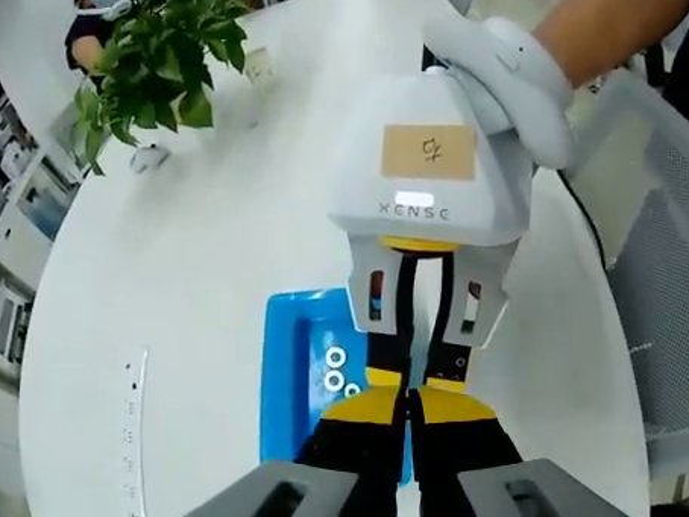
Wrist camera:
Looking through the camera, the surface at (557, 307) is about 26cm away.
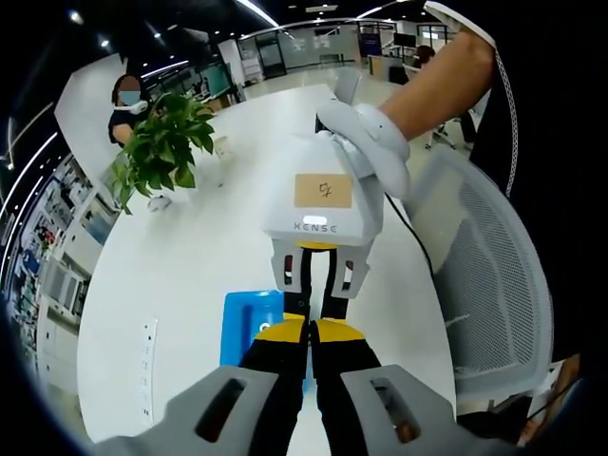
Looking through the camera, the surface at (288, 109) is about 95cm away.
